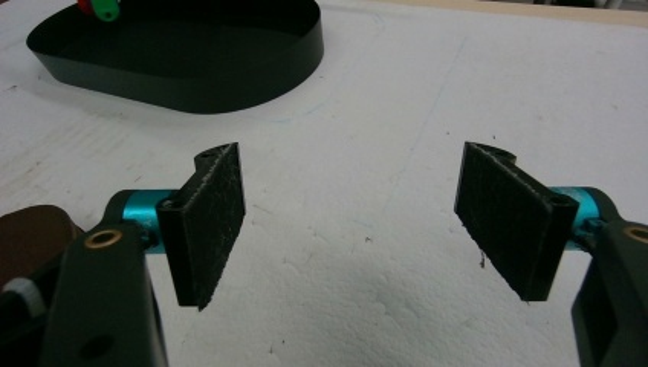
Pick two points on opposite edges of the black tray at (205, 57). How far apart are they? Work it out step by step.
True size ≈ 24.7 cm
Edge pixels: (37, 56), (321, 56)
Size in pixels = 321 - 37 = 284 px
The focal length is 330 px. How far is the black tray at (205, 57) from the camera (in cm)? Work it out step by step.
Depth = focal length * true size / size in pixels = 330 * 24.7 / 284 = 28.7 cm
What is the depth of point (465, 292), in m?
0.136
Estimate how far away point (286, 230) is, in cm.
16.7
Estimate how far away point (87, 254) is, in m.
0.062
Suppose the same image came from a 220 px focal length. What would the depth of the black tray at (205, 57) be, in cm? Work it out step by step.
Depth = focal length * true size / size in pixels = 220 * 24.7 / 284 = 19.1 cm
